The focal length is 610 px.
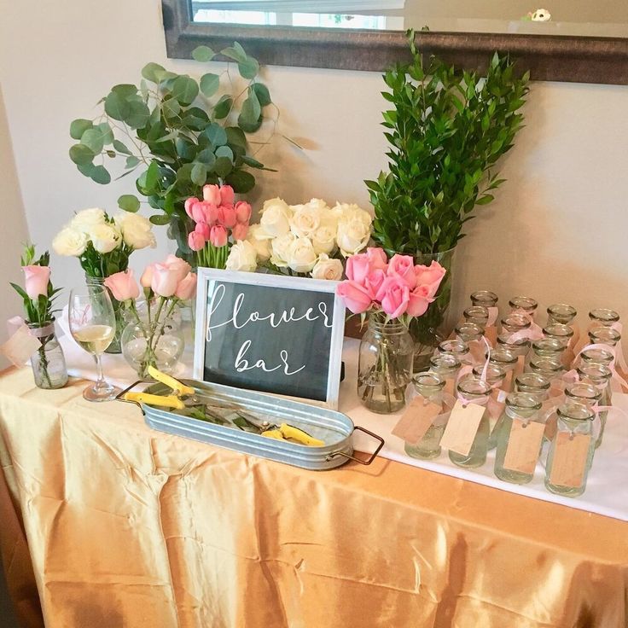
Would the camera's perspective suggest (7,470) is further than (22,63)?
No

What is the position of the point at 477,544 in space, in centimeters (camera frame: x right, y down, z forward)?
(22, 31, 83)

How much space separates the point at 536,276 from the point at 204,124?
2.44 ft

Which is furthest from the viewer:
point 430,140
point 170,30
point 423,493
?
point 170,30

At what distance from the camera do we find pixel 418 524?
864 millimetres

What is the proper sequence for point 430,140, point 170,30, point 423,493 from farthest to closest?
point 170,30 > point 430,140 > point 423,493

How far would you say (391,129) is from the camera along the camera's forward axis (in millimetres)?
1203

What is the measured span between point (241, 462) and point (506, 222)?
68cm

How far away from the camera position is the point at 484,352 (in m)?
1.08

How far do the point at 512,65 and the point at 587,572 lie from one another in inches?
31.4

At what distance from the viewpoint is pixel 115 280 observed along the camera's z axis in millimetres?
1104

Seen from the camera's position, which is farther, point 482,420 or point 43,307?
point 43,307

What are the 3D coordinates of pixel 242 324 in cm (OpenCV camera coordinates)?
(-13, 2, 109)

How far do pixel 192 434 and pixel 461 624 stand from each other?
496mm

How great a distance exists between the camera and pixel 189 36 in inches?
50.9

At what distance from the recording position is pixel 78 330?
3.58 ft

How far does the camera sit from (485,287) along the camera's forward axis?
49.6 inches

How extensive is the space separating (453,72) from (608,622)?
89cm

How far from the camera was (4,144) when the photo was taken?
5.31ft

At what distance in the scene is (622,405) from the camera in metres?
1.07

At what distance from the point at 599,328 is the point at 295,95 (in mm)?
747

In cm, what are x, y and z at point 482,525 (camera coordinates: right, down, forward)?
(23, 29, 83)

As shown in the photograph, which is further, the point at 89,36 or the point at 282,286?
the point at 89,36
